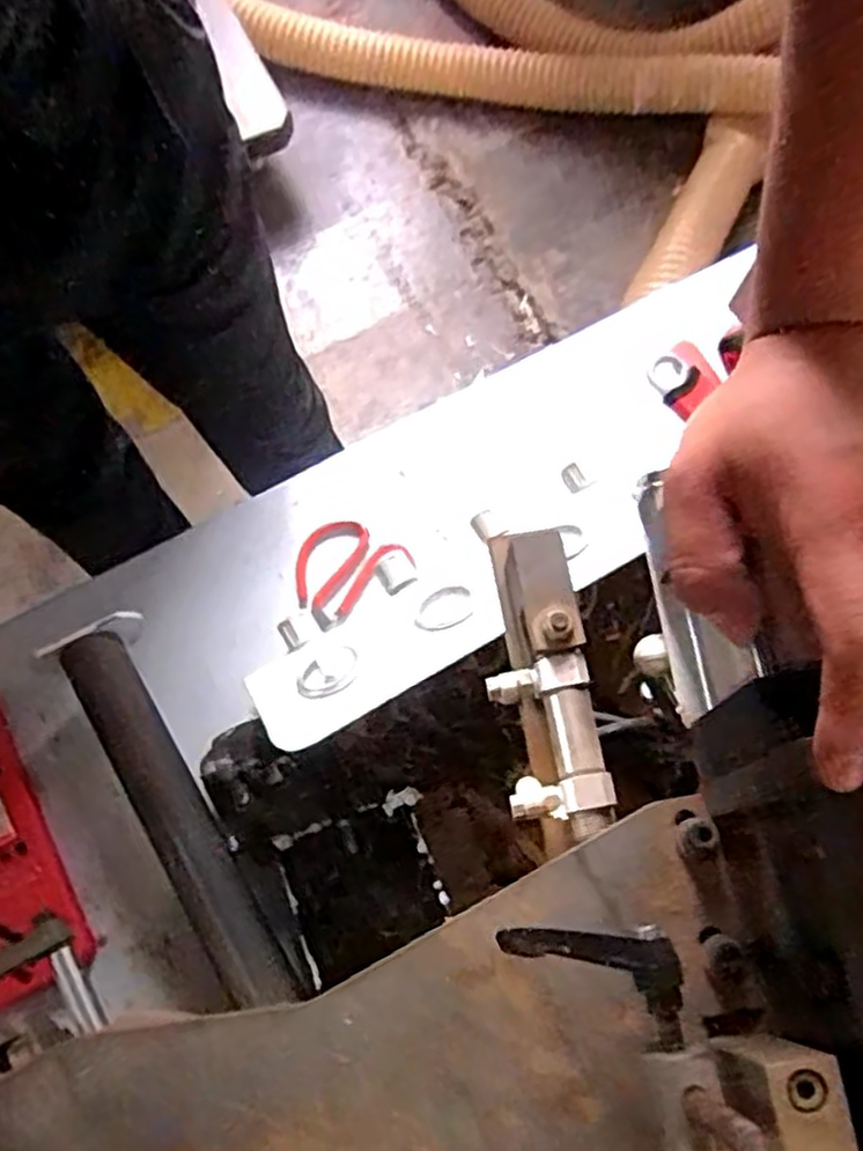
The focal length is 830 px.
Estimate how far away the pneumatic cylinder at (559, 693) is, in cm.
40.7
